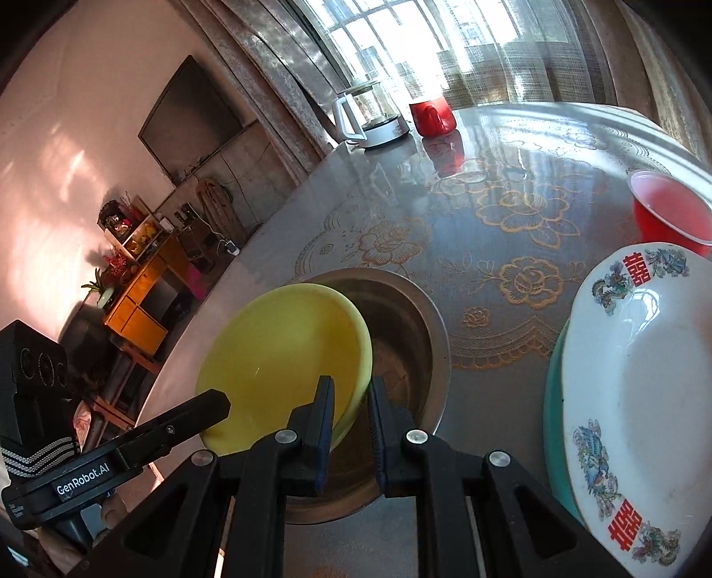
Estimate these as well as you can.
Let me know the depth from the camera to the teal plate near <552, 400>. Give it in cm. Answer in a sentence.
The teal plate near <552, 400> appears at a camera distance of 11.5 cm.
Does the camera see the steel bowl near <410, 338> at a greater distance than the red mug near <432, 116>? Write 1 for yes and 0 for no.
0
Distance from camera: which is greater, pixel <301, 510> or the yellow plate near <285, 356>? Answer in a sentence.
Measured from the camera, the farther of pixel <301, 510> and the yellow plate near <285, 356> is the yellow plate near <285, 356>.
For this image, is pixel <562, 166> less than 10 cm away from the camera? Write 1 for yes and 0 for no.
0
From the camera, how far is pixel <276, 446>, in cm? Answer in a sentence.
Seen from the camera, pixel <276, 446> lies at a depth of 7.2 cm.
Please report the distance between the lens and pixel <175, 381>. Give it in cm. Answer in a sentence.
From the lens, pixel <175, 381> is about 33.4 cm away.
